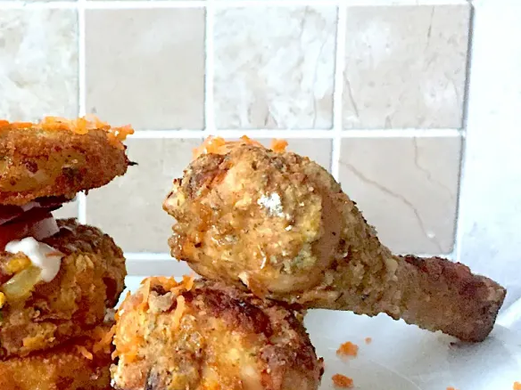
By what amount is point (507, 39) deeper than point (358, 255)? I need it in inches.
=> 8.1
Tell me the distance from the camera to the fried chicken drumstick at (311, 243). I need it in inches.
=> 13.5
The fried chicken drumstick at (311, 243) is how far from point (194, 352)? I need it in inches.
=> 1.6
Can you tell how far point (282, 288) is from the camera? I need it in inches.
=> 13.7
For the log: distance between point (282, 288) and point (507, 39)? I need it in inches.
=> 10.6
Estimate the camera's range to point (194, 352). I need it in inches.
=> 13.6
